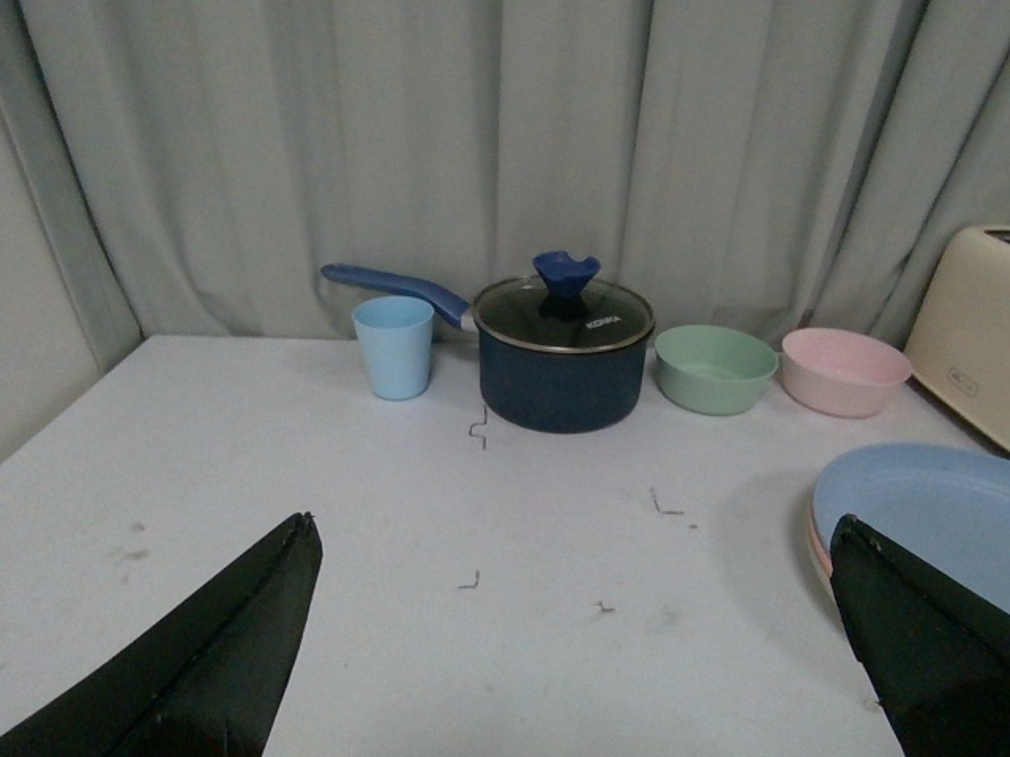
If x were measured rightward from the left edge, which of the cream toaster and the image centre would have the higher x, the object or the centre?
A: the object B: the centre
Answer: A
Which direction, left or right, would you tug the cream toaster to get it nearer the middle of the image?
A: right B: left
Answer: B
